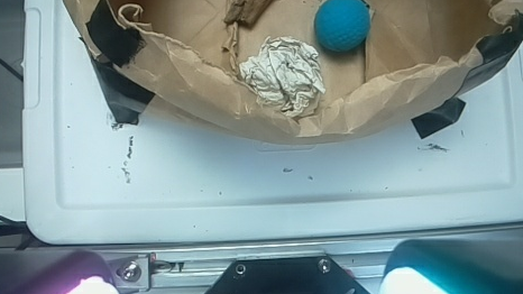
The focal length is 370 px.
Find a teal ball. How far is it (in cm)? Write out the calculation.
Position in the image: (341, 21)
Opposite edges: (314, 23), (369, 23)
Size in the image = 369 - 314 = 55 px
Real size ≈ 3.9 cm
Depth = focal length · real size / size in the image = 370 · 3.9 / 55 = 26.2 cm
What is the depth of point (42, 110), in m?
0.293
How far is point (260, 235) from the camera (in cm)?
28.3
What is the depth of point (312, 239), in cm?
28.4
